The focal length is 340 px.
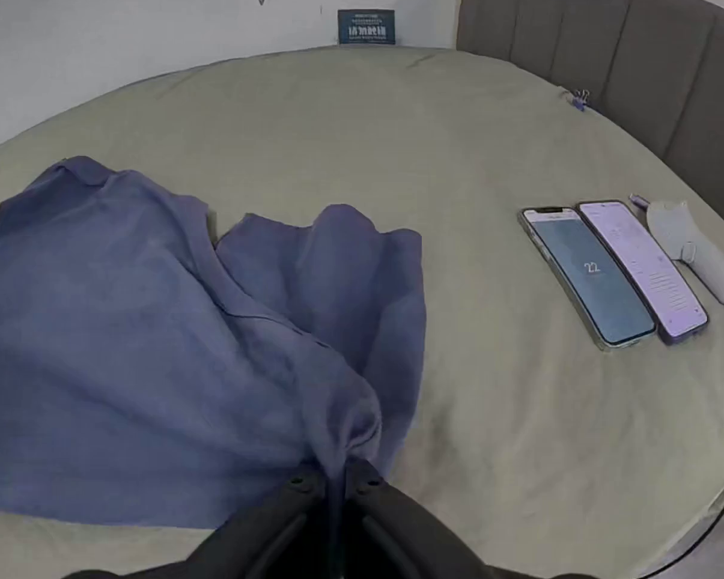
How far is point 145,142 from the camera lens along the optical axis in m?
0.38

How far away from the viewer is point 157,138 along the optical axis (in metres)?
0.38

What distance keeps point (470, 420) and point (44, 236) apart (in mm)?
386

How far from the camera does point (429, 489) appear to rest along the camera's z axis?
0.14m

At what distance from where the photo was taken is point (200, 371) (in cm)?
16.1

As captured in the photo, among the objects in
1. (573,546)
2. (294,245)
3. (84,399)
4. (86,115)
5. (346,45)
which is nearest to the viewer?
(573,546)

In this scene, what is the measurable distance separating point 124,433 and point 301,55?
89.0 centimetres

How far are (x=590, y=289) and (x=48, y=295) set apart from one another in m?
0.42

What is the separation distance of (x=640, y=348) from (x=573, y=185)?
19.5 cm

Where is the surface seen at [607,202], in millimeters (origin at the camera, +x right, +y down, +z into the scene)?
(261, -96, 299)

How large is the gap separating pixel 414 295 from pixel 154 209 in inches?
8.70

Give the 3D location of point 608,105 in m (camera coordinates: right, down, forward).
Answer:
(0.406, -0.307, 0.418)

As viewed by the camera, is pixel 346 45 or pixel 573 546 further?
pixel 346 45

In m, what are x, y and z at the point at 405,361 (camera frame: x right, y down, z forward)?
(0.022, 0.035, 0.165)

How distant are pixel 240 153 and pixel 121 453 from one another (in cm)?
30.5

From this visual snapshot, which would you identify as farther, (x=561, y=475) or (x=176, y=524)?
(x=561, y=475)

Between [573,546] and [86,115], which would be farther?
[86,115]

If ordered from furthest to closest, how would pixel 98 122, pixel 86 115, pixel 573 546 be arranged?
pixel 86 115, pixel 98 122, pixel 573 546

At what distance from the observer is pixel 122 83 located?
0.76 meters

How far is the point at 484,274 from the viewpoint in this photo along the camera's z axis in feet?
0.76

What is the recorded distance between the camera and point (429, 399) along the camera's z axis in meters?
0.17

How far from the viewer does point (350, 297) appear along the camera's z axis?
0.19 metres

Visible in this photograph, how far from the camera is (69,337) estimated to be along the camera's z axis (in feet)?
0.55
